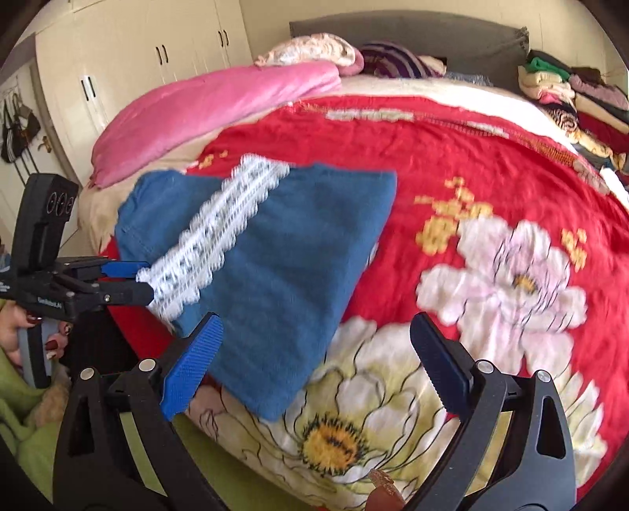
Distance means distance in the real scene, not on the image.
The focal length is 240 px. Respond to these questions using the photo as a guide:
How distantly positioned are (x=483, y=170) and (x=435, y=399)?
0.30 m

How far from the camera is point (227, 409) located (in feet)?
0.45

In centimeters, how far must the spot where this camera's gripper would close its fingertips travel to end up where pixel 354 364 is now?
4.1

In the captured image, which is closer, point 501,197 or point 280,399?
point 280,399

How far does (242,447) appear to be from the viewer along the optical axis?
0.405 ft

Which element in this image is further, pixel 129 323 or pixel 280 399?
pixel 129 323

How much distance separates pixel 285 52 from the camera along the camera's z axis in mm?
942

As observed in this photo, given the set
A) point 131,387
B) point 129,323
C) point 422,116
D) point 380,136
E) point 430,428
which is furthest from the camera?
point 422,116

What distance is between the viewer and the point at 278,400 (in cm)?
12.0

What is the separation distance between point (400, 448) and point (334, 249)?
144 mm

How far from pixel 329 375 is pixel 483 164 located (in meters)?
0.35

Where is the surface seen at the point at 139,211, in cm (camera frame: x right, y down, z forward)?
(-22.5, -5.1, 25.0)

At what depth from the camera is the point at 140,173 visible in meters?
0.54

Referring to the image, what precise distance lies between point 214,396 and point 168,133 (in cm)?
74.2

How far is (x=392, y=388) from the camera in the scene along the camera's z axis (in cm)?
12.1

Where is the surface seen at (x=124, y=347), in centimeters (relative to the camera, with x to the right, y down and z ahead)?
(-21.3, 10.9, 19.4)

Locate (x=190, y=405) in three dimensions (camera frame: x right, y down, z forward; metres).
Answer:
(-0.101, 0.127, 0.150)

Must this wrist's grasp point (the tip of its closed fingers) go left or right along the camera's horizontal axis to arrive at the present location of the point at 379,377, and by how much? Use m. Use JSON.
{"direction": "right", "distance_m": 0.038}

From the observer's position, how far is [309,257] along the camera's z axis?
0.594 feet

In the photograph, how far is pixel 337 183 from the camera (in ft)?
0.74

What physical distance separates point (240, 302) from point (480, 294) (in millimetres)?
181

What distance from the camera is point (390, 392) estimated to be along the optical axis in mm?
120

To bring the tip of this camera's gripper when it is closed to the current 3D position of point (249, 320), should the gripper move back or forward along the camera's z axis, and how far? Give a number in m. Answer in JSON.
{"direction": "forward", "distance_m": 0.033}

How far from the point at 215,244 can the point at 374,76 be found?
1.56m

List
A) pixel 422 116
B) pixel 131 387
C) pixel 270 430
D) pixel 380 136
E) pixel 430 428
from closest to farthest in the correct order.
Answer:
pixel 131 387
pixel 430 428
pixel 270 430
pixel 380 136
pixel 422 116

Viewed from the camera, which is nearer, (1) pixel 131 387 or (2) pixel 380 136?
(1) pixel 131 387

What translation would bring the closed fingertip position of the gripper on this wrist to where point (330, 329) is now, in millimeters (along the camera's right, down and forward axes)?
(9, 13, 18)
